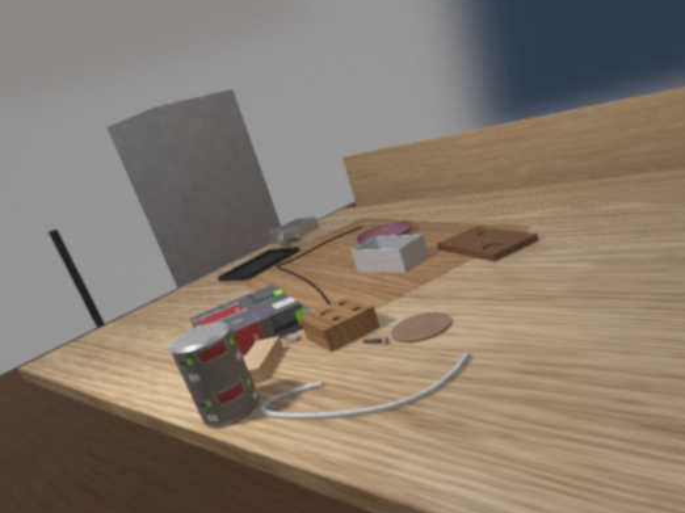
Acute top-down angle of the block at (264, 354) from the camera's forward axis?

16°

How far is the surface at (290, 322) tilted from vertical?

0°

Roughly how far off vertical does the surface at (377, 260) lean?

0°

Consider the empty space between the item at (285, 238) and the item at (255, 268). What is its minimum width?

0.033 m

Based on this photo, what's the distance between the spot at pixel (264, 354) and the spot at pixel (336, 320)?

0.113 m

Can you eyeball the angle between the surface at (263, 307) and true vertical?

90°

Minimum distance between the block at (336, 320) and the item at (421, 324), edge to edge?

0.029 m

